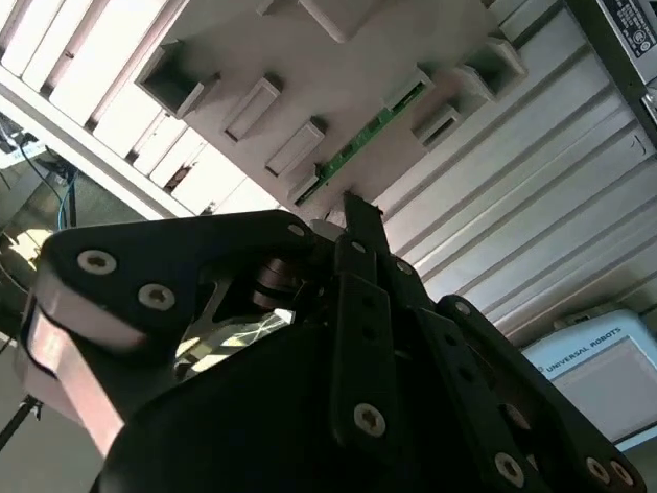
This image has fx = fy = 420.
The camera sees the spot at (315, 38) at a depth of 11.8 inches.
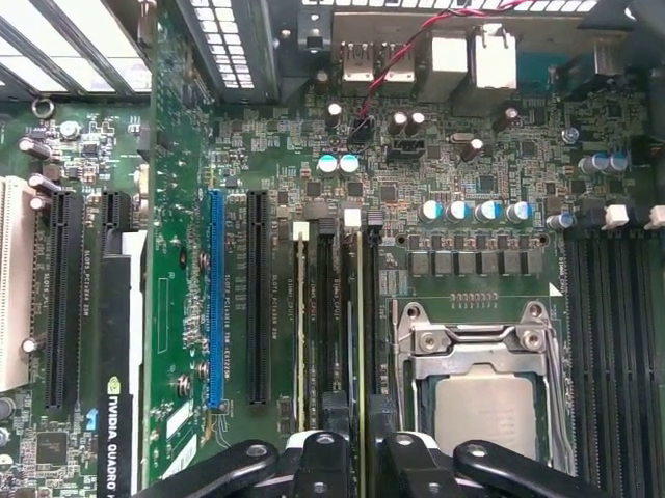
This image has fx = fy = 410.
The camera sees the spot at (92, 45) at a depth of 5.7 inches.
